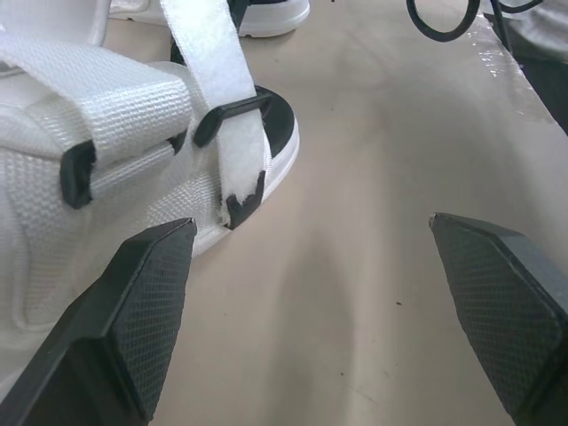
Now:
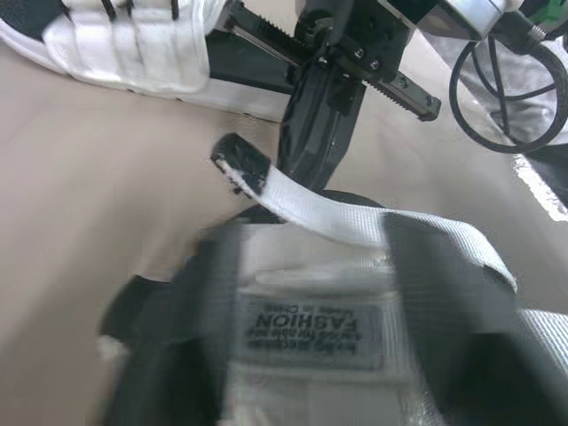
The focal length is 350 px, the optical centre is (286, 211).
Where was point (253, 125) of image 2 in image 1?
hidden
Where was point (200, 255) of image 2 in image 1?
on the gripper
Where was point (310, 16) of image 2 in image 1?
out of view
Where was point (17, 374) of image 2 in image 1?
out of view
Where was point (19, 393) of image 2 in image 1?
out of view
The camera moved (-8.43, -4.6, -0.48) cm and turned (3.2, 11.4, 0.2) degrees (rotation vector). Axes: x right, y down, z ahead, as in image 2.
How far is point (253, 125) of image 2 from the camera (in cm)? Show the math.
In image 1: hidden, so can't triangulate
Depth by eye ~ 27.2 cm
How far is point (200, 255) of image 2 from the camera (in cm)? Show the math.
In image 1: it moves with the camera, so can't triangulate
Depth by eye ~ 8.0 cm
